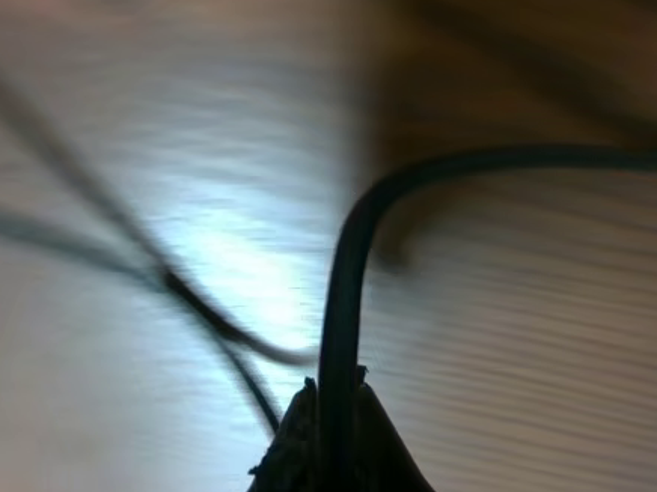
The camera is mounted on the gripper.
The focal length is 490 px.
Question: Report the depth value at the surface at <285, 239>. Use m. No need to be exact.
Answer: 0.11 meters

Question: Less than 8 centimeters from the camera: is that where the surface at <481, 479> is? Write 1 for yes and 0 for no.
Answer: 0

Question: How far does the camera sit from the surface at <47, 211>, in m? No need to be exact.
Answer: 0.12 meters

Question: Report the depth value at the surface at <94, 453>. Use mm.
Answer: 154 millimeters

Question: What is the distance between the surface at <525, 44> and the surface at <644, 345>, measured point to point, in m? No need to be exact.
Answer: 0.08 meters

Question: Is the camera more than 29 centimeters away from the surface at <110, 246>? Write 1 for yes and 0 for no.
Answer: 0

